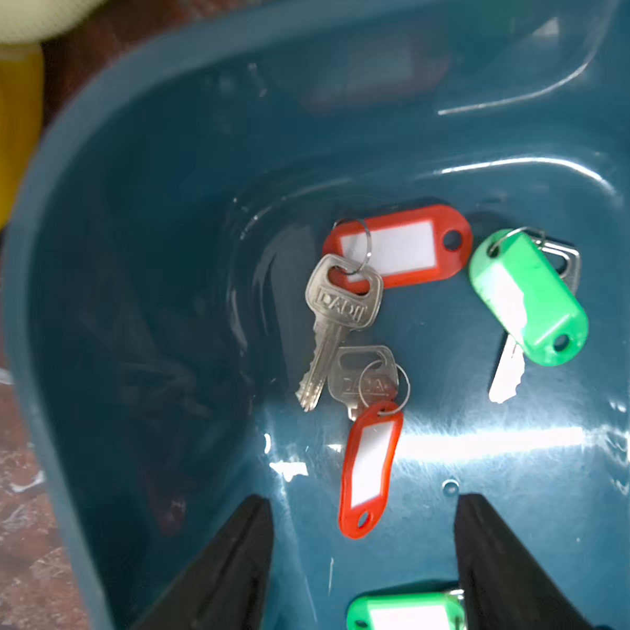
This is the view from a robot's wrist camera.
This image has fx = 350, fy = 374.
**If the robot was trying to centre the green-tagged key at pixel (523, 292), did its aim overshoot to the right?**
no

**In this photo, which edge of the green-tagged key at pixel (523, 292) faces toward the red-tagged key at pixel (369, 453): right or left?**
left

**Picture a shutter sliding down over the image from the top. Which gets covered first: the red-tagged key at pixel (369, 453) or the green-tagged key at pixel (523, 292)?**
the green-tagged key

